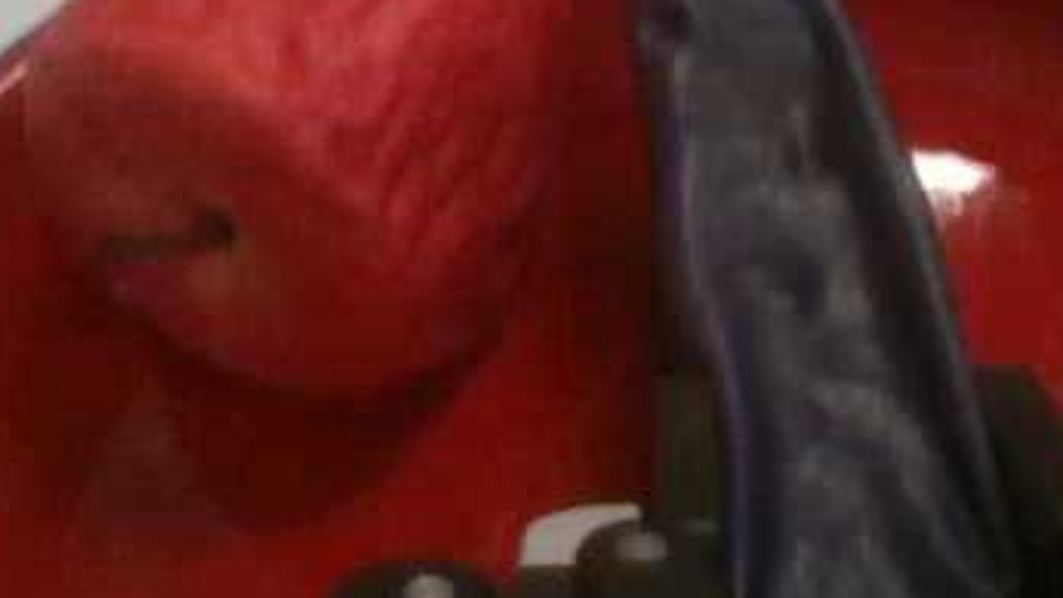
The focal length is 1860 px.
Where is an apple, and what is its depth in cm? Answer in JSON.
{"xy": [303, 109], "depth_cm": 22.9}
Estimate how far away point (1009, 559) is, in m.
0.160
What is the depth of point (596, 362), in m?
0.267
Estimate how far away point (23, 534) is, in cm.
25.2
